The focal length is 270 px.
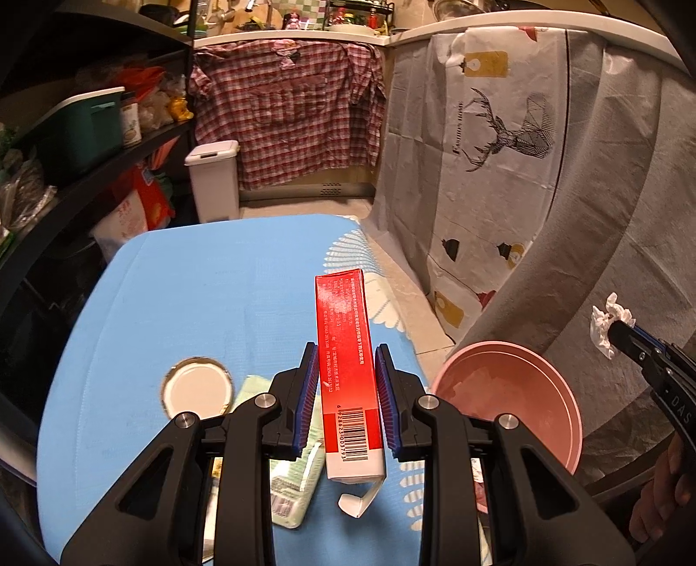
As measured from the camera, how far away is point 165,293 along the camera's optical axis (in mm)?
308

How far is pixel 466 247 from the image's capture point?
1.910ft

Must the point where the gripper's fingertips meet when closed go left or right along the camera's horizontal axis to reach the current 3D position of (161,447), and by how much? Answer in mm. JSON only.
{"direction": "left", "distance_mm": 52}

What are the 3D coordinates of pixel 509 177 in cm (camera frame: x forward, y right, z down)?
(41.5, 30.6, -20.2)

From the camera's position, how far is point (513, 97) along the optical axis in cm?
32.6

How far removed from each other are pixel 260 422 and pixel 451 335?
0.702 metres

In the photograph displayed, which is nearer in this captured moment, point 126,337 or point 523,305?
point 126,337

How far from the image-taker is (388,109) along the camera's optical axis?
925 mm

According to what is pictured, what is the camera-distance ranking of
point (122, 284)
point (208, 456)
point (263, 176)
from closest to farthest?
point (208, 456) → point (122, 284) → point (263, 176)

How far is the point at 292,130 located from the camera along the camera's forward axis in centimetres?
98.2

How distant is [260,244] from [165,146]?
25.82 inches

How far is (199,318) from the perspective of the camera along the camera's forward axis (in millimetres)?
287

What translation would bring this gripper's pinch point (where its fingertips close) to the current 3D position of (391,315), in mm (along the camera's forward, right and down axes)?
(188, 52, 3)

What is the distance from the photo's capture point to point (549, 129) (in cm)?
30.0

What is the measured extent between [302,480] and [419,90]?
942 millimetres

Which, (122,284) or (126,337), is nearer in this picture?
(126,337)

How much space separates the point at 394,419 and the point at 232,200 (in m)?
1.051

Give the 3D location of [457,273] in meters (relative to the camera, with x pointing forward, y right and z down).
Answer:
(0.631, 0.273, -0.025)

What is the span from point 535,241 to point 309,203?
3.558 ft

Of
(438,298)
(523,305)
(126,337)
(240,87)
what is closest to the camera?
(126,337)

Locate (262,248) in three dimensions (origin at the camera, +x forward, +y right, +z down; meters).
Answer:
(0.403, -0.135, -0.054)

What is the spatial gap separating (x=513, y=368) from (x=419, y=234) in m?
0.539

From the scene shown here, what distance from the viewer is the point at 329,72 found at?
847 mm

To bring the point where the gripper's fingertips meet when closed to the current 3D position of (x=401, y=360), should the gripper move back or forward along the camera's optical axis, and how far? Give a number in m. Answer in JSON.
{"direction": "forward", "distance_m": 0.138}

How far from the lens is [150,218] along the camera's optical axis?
2.098ft

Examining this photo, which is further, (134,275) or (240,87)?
(240,87)

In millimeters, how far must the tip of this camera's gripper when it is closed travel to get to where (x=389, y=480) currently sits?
140
